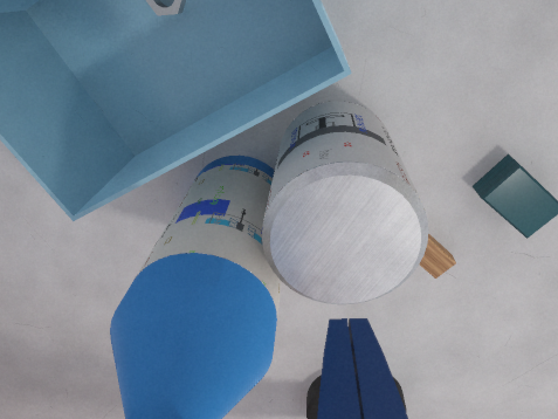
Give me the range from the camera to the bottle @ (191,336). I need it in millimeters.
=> 156 mm.
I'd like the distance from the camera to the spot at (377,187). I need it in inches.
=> 6.8 in.
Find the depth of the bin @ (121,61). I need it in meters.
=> 0.266 m.
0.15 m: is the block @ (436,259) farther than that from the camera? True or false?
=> True.
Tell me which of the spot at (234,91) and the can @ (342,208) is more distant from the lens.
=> The spot at (234,91).
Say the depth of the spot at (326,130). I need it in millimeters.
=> 214 mm.
